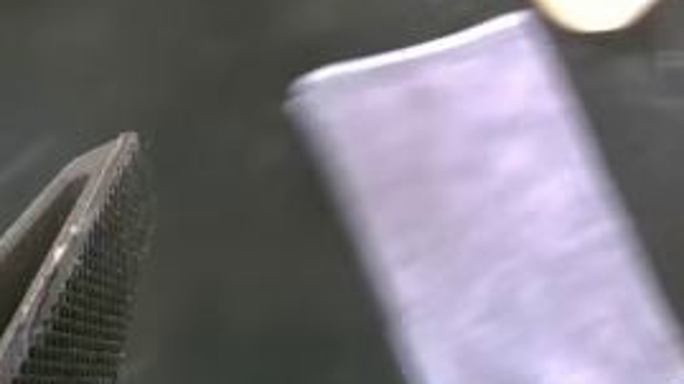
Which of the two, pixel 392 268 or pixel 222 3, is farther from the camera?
pixel 222 3

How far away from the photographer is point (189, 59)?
13.26 inches

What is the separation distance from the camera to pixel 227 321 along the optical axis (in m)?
0.308

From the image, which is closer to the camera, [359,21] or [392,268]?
[392,268]

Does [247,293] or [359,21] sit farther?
[359,21]

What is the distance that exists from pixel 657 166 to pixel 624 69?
51mm

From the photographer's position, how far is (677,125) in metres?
0.390

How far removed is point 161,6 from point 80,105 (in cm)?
5.5

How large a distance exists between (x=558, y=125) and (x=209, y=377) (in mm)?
184

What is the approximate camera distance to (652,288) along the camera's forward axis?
13.93 inches

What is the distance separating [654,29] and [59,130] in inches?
11.29

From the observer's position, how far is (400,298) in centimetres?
32.1

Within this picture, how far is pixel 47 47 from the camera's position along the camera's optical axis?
32.5 cm

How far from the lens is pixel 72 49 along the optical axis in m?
0.326

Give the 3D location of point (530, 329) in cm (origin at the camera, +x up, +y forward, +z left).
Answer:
(-5.4, 32.4, -7.5)

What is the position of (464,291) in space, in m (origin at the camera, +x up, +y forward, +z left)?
(-0.039, 0.323, -0.049)

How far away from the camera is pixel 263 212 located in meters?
0.325

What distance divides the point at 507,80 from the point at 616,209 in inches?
3.02

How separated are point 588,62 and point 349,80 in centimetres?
12.4

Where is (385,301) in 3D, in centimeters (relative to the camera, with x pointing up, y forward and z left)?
(-4.3, 32.4, -1.8)

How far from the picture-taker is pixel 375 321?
32.1 cm
